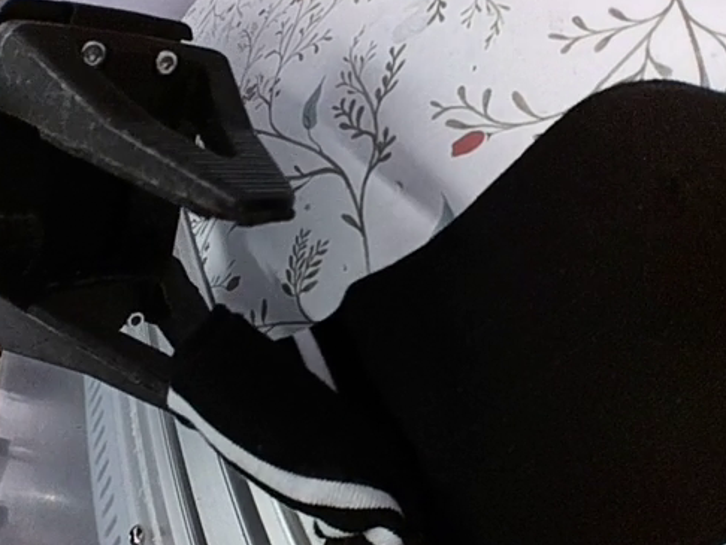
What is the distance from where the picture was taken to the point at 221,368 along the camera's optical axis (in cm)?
10.0

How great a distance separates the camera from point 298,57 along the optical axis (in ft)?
0.76

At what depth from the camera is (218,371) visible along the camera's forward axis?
0.10 meters

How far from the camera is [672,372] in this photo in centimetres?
7.0

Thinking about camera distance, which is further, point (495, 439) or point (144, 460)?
point (144, 460)

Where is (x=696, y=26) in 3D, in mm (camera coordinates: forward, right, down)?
(92, 77, -59)

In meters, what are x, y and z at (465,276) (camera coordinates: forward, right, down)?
(0.108, 0.022, 0.001)

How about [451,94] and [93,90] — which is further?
[451,94]

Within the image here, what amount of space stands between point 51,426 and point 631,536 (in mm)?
382

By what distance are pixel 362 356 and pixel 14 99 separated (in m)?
0.10

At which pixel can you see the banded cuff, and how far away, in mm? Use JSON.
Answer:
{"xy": [293, 469], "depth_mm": 86}

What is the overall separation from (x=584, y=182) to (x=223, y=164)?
69 mm

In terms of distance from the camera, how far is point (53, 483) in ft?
0.92

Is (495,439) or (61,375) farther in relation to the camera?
(61,375)

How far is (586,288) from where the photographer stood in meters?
0.09

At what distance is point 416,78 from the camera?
0.517 feet

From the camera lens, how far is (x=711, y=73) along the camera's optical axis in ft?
0.28

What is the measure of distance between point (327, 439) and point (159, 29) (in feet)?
0.41
